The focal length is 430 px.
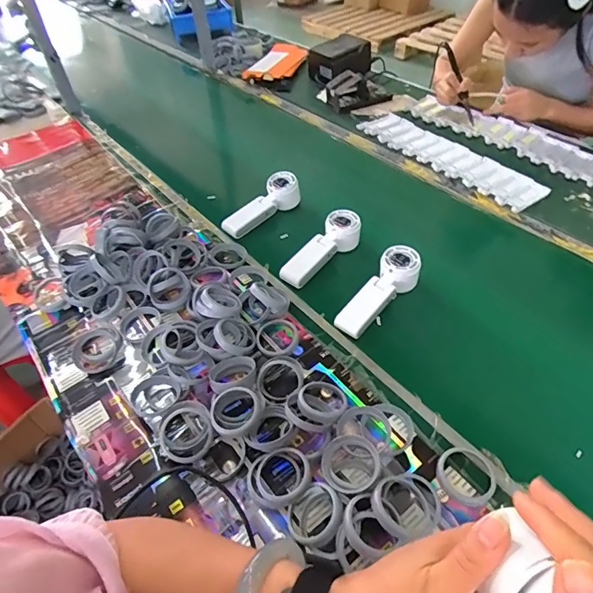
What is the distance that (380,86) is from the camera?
1.162 metres

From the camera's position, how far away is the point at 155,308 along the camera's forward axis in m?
0.651

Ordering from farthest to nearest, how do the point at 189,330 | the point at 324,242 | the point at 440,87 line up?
the point at 440,87
the point at 324,242
the point at 189,330

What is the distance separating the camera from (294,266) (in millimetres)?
689

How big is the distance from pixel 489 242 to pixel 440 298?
0.185m

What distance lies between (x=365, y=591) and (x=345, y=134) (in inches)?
37.75

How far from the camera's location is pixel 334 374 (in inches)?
21.68

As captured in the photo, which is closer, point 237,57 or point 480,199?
point 480,199

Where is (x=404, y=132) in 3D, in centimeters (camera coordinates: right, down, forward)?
(24.7, -37.4, 98.6)

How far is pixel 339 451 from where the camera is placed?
0.492 m

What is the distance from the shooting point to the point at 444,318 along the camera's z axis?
1.087m

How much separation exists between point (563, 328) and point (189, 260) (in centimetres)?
85.9

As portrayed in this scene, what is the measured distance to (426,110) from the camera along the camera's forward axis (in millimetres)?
1052

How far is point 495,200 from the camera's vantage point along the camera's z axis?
79.7 centimetres

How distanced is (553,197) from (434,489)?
61.9 centimetres

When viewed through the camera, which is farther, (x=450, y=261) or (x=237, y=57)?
(x=237, y=57)

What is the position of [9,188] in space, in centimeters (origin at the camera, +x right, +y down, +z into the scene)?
(-65.8, -24.8, 99.0)

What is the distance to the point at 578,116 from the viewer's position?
3.316 ft

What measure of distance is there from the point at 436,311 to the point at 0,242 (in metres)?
0.963

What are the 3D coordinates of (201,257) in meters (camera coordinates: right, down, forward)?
(-0.159, -0.066, 0.724)

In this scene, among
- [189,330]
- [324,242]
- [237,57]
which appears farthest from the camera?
[237,57]

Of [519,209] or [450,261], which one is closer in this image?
[519,209]

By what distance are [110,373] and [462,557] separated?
497 mm
